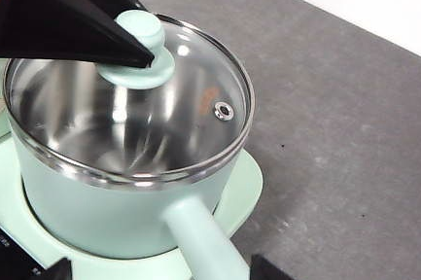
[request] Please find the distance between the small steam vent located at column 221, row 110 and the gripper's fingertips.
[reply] That's about 6 in.
